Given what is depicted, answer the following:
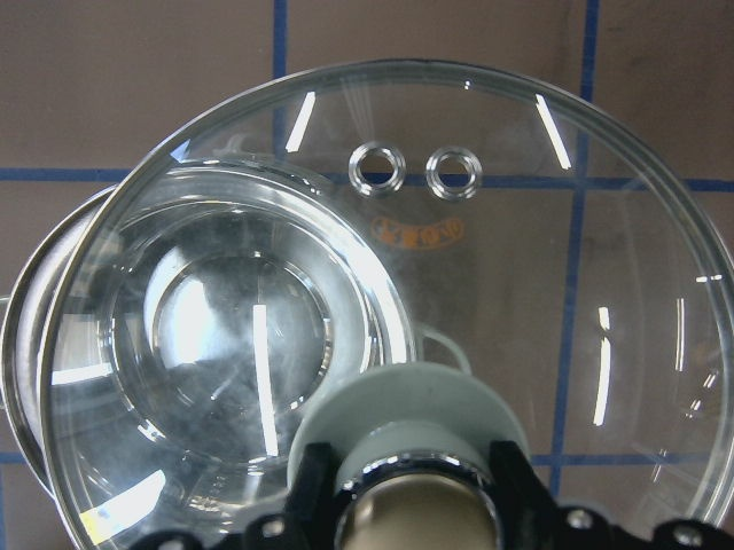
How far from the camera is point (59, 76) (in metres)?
0.405

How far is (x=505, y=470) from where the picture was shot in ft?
0.457

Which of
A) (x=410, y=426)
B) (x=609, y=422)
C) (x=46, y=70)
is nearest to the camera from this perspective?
(x=410, y=426)

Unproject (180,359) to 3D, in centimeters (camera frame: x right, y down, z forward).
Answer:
(-9.0, 4.1, 24.5)

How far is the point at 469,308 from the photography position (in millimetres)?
434

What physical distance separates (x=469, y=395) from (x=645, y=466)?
402mm

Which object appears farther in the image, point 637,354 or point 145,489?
point 637,354

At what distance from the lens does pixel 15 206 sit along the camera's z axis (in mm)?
417

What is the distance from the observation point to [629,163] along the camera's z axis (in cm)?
16.8

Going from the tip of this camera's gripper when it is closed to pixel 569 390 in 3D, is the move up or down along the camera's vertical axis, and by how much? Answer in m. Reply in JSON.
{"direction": "down", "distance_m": 0.041}

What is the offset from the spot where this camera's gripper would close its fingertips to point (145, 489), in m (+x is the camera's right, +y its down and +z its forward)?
(-0.098, 0.024, 0.043)

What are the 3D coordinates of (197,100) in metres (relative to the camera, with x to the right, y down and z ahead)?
(-0.136, -0.133, 0.410)

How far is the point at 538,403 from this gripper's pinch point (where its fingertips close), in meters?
0.323

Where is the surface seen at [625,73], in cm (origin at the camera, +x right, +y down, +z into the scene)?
(19.8, -15.6, 41.7)

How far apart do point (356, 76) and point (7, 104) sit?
1.244 feet

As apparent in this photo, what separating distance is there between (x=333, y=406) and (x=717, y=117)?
43.0cm

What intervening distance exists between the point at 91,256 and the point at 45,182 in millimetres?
306

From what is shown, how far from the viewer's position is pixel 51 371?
171 mm

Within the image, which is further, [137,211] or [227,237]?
[227,237]

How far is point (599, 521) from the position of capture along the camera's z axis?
10.9cm

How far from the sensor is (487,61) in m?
0.413

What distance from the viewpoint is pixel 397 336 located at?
0.870 ft

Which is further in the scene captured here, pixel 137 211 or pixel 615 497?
pixel 615 497

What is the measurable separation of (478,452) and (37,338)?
0.273m

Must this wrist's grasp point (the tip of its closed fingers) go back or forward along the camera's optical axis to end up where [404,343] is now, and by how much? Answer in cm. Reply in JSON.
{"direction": "forward", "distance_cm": 10.6}

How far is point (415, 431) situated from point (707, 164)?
41.0 cm

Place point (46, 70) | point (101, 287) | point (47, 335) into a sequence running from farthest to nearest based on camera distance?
point (46, 70)
point (101, 287)
point (47, 335)
